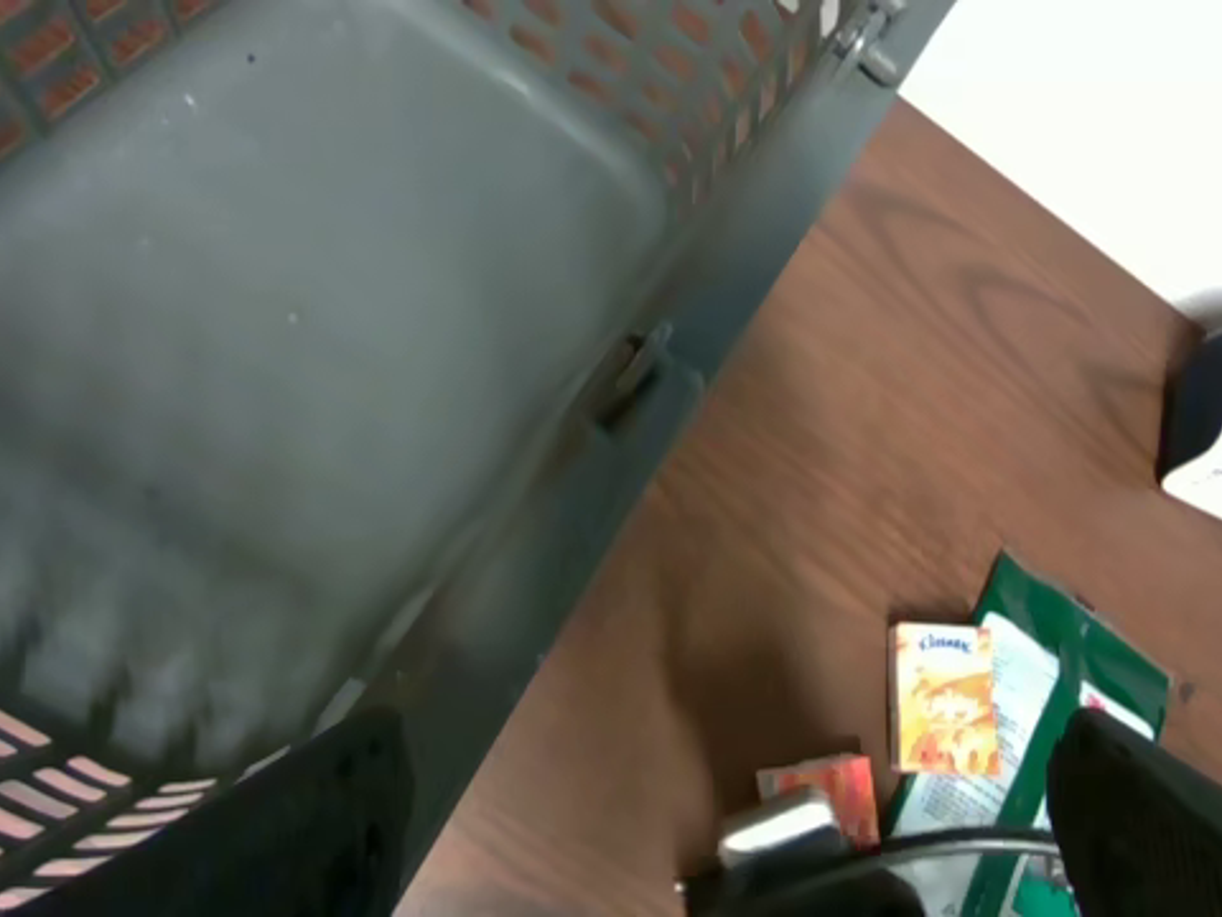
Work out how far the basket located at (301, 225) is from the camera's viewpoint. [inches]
15 inches.
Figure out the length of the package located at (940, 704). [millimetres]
73 millimetres.
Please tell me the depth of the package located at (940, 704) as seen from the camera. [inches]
16 inches.
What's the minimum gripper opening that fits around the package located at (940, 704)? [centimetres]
5 centimetres.
